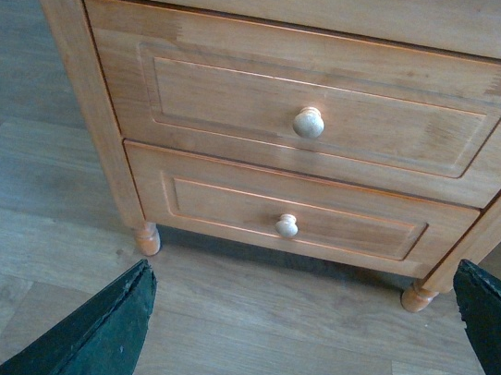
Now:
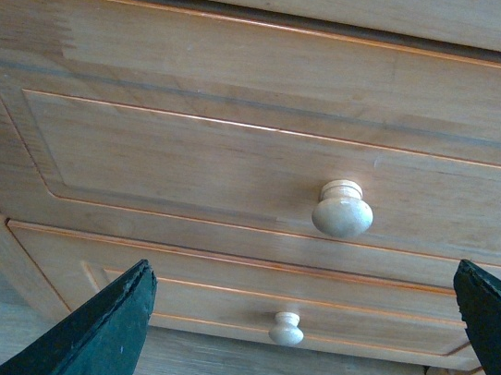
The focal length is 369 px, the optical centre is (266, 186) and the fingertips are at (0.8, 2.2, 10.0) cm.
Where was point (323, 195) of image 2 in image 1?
[299, 115]
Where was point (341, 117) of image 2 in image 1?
[304, 70]
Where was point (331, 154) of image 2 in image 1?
[302, 91]
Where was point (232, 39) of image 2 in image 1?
[252, 31]
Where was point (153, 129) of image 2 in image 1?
[214, 78]
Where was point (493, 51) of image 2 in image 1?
[365, 36]
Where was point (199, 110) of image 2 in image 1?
[236, 67]
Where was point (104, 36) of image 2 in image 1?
[196, 30]
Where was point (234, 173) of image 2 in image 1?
[253, 103]
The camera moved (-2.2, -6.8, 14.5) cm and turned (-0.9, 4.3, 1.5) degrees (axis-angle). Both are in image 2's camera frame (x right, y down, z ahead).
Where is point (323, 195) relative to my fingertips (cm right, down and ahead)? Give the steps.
Same point in image 1: (299, 115)
Lens distortion: small
Corrected for the turn = (299, 115) rotated by (0.9, -4.3, -1.5) degrees = (269, 109)
Disparity in y = 109 - 195 = -86 px
Pixels from centre = 109 - 186 = -77 px
Depth = (focal length * move down - pixels from centre * move ahead) / disparity = (369 * (-6.8) - (-77) * 14.5) / (-86) = (-2509.2 - (-1116.5)) / (-86) = -1392.7 / (-86) = 16.2 cm
Right of the camera = (x - centre x) * depth / focal length = (323 - 266) * 16.2 / 369 = 2.5 cm
Down from the camera = (y - centre y) * depth / focal length = (195 - 186) * 16.2 / 369 = 0.4 cm
From the fingertips = (right, down, depth) - fingertips = (2.5, 0.4, 16.2) - (0.8, 2.2, 10.0) = (1.7, -1.8, 6.2) cm
If I closed now, would that point be between the fingertips? no
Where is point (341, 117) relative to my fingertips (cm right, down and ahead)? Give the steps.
Same point in image 1: (304, 70)
Lens distortion: small
Corrected for the turn = (304, 70) rotated by (0.9, -4.3, -1.5) degrees = (273, 64)
Disparity in x = 273 - 341 = -68 px
Pixels from centre = 273 - 266 = 7 px
Depth = (focal length * move right - pixels from centre * move ahead) / disparity = (369 * (-2.2) - 7 * 14.5) / (-68) = (-811.8 - 101.5) / (-68) = -913.3 / (-68) = 13.4 cm
Right of the camera = (x - centre x) * depth / focal length = (341 - 266) * 13.4 / 369 = 2.7 cm
Down from the camera = (y - centre y) * depth / focal length = (117 - 186) * 13.4 / 369 = -2.5 cm
From the fingertips = (right, down, depth) - fingertips = (2.7, -2.5, 13.4) - (0.8, 2.2, 10.0) = (1.9, -4.7, 3.4) cm
If I closed now, would that point be between the fingertips? no
